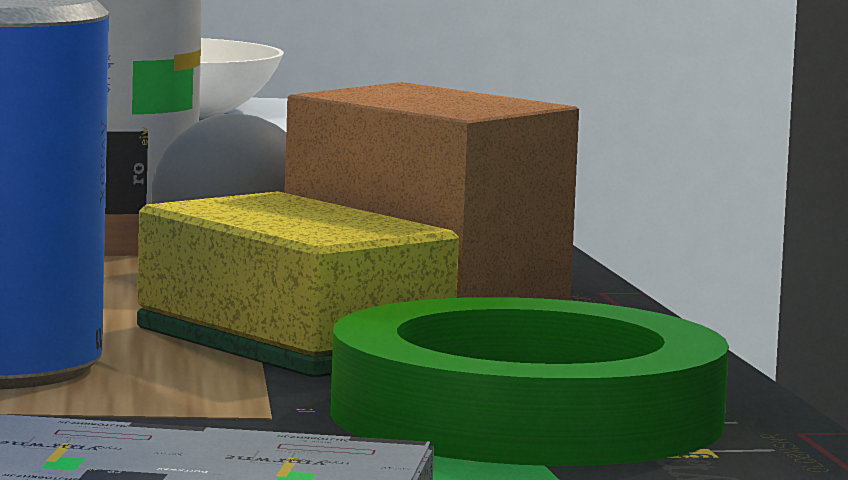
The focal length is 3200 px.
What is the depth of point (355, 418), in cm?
88.1
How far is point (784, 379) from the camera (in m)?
1.385
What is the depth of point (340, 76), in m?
4.419
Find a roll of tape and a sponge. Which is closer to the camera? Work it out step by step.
Roll of tape: pixel (530, 397), depth ≈ 85.2 cm
Sponge: pixel (280, 273), depth ≈ 95.6 cm
Comparison: 85.2 < 95.6
Closer to the camera: roll of tape
